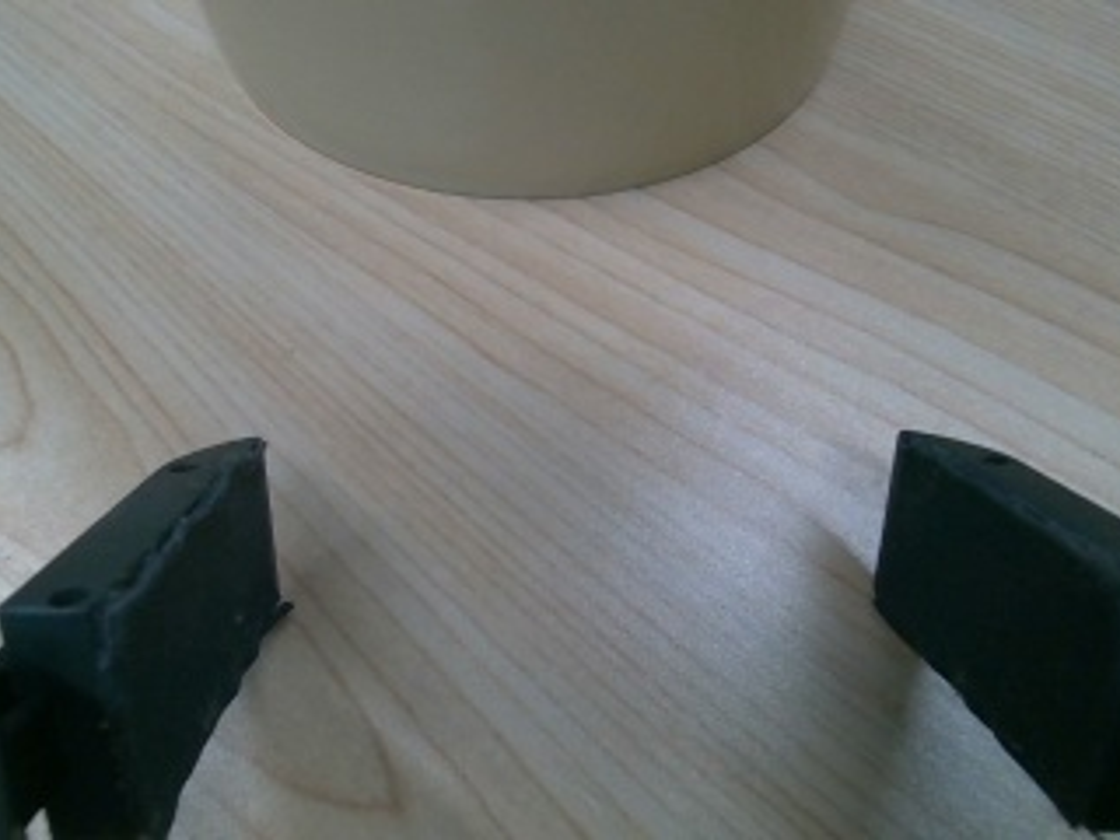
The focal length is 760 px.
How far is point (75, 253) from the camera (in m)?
0.13
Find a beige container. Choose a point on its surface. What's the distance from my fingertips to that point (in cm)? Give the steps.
Where the fingertips would meet: at (573, 463), depth ≈ 11.2 cm
Beige container: at (526, 89), depth ≈ 11.7 cm
Forward = object depth - fingertip depth = 11.7 - 11.2 = 0.5 cm
Right of the fingertips ≈ -0.7 cm
Down from the fingertips ≈ -5.7 cm
Total distance = sqrt(forward^2 + right^2 + down^2) = sqrt(0.5^2 + (-0.7)^2 + (-5.7)^2) = 5.8 cm
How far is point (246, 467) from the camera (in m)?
0.08
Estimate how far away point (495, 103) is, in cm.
11.9
